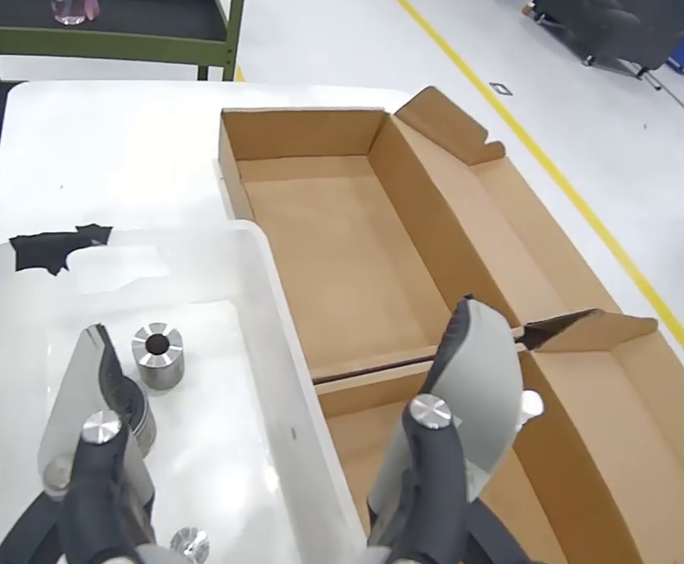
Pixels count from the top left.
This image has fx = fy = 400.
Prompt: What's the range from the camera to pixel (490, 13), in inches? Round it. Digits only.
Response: 115

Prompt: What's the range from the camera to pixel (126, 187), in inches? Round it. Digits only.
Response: 16

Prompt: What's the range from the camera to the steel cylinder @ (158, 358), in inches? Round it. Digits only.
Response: 11

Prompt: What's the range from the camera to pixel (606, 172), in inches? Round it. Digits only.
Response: 81

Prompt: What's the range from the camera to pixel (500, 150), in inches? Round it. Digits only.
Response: 26

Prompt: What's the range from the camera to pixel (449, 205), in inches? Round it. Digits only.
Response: 18

